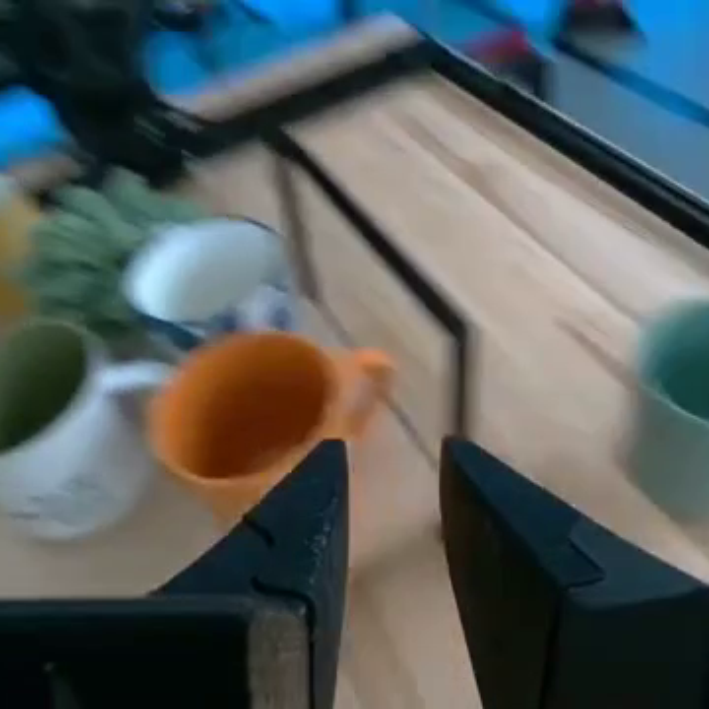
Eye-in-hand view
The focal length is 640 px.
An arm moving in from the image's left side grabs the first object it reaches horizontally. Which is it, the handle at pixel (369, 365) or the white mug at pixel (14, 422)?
the white mug

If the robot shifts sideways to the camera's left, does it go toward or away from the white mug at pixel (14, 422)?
toward

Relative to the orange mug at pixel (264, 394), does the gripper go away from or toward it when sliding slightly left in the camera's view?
toward

